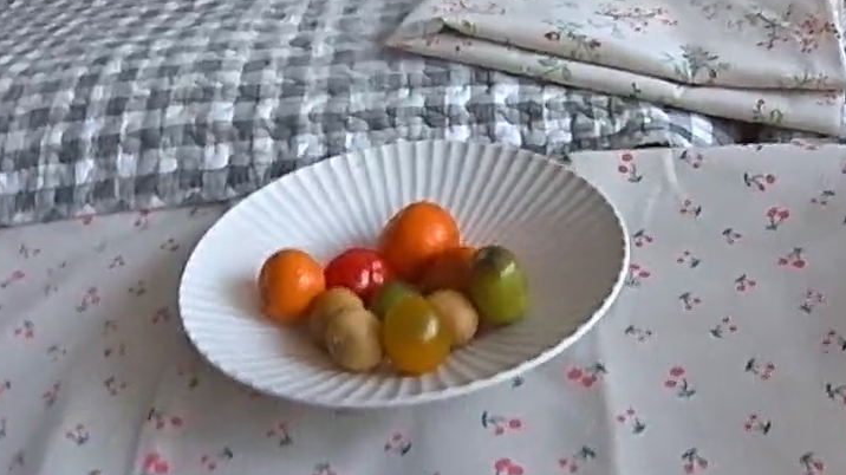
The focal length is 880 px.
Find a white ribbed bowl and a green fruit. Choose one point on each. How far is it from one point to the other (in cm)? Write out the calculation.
White ribbed bowl: at (507, 196), depth ~ 46.5 cm
Green fruit: at (501, 292), depth ~ 38.2 cm
Difference in the image plane ~ 5.5 cm
Depth difference = 46.5 - 38.2 = 8.3 cm
Distance = sqrt(difference in the image plane**2 + depth difference**2) = sqrt(5.5**2 + 8.3**2) = 10.0 cm
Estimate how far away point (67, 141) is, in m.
0.59
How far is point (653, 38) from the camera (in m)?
0.55
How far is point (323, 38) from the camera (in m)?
0.62
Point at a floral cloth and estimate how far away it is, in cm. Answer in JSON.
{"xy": [717, 10], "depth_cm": 56.0}
